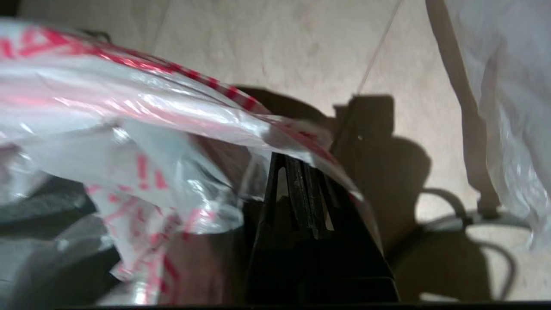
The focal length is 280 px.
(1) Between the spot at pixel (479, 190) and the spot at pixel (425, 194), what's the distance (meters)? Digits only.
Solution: 0.054
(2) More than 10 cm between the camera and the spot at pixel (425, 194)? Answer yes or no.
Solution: yes
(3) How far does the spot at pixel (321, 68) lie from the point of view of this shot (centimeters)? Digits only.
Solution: 34.3
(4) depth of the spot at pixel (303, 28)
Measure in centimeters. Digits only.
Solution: 34.9
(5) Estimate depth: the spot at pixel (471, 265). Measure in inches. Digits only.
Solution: 11.7
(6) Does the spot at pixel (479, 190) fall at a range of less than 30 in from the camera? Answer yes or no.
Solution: yes
